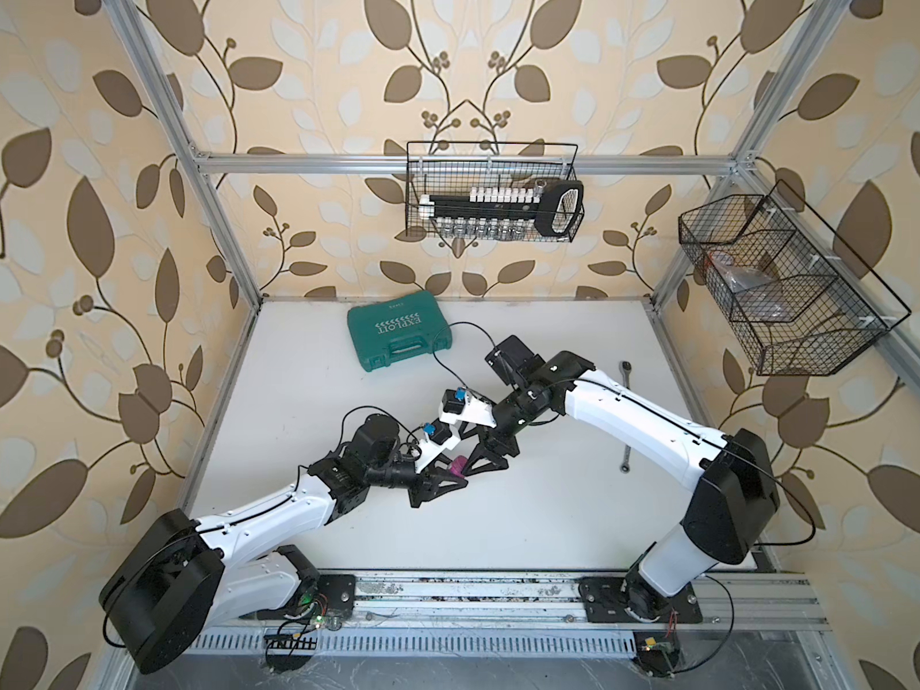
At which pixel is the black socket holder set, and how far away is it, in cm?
(483, 214), 86.9 cm
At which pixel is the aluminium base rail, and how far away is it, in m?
(783, 616), 0.736 m
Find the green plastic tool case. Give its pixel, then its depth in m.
(393, 330), 1.096 m
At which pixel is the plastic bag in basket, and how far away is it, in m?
(758, 295), 0.711 m
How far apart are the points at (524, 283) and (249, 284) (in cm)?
79.3
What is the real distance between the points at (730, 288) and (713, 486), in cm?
45.1
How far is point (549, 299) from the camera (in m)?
1.256
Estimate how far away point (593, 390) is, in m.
0.552
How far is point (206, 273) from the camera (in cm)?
104.2
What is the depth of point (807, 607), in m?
0.743
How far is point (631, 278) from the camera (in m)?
1.207
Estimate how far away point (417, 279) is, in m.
1.220
